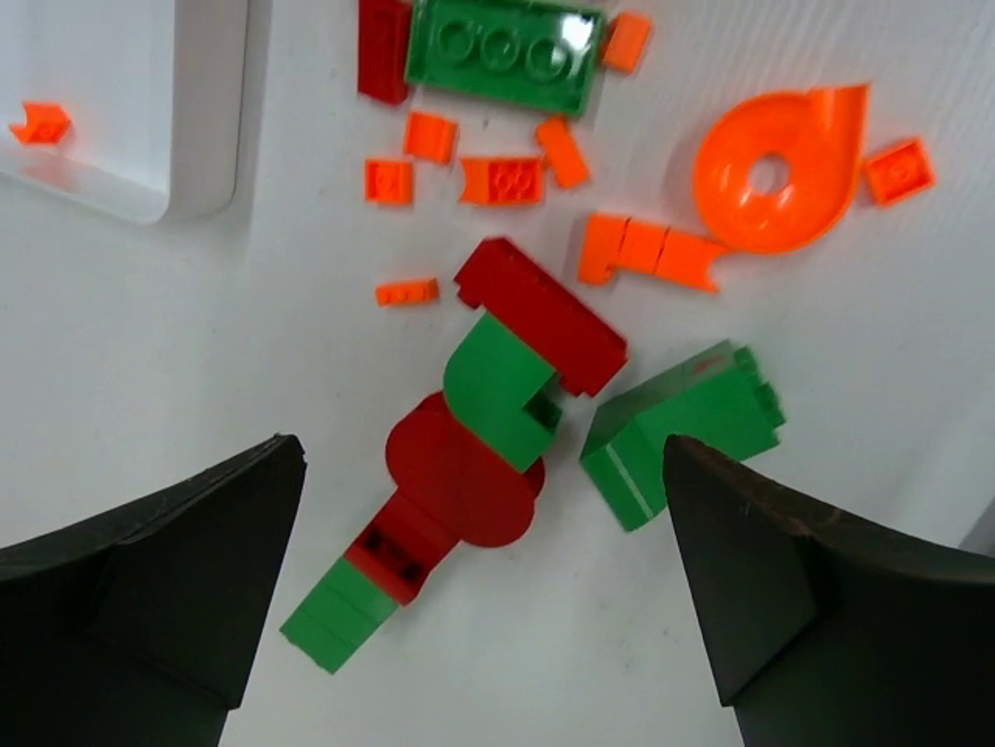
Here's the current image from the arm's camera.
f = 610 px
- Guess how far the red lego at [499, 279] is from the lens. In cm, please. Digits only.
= 21
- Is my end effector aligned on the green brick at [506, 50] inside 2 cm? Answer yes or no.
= no
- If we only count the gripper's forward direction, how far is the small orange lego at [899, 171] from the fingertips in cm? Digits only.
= 8
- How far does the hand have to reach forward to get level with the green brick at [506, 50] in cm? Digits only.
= 13
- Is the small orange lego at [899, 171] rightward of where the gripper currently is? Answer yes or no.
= yes
